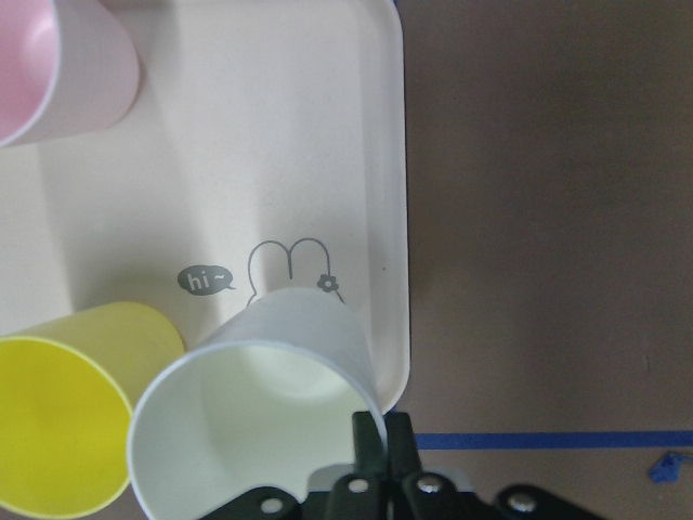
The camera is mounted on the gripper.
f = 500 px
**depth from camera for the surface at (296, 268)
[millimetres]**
I'd estimate 257 millimetres.

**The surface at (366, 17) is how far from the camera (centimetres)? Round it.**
23 centimetres or so.

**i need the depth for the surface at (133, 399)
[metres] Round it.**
Roughly 0.19 metres.

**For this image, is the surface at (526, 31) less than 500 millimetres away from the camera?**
Yes

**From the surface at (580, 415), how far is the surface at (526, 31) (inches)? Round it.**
8 inches

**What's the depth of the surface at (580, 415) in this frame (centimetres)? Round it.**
Estimated at 27 centimetres.

